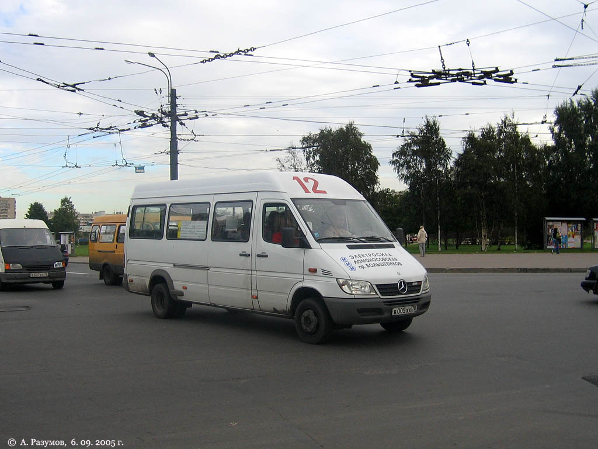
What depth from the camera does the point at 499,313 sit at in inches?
461

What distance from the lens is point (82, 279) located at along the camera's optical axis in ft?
77.8

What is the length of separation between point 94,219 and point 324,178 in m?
13.6

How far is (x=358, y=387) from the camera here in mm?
6434

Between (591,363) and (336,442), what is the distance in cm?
417

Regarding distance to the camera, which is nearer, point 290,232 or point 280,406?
point 280,406

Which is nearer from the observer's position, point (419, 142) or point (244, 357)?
point (244, 357)

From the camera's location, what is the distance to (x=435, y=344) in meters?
8.78

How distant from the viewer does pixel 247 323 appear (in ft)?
36.7

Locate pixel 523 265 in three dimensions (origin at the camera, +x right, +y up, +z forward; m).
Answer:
(9.28, -1.70, 25.72)

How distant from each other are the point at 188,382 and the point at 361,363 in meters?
2.15

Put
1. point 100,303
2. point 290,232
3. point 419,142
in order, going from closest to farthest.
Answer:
1. point 290,232
2. point 100,303
3. point 419,142

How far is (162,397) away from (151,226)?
21.4 feet

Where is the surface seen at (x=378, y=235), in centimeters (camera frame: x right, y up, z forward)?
(121, -17, 951)

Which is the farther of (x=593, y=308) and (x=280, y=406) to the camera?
(x=593, y=308)

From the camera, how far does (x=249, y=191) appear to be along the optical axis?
10156 mm

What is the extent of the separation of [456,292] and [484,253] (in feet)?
88.3

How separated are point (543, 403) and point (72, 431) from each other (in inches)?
164

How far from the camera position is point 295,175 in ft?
32.7

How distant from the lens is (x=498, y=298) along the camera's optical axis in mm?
14273

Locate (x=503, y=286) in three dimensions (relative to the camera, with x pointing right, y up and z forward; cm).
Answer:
(569, -172, 1736)

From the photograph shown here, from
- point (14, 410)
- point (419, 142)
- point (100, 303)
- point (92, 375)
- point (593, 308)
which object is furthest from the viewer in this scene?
point (419, 142)

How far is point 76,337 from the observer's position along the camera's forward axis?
385 inches
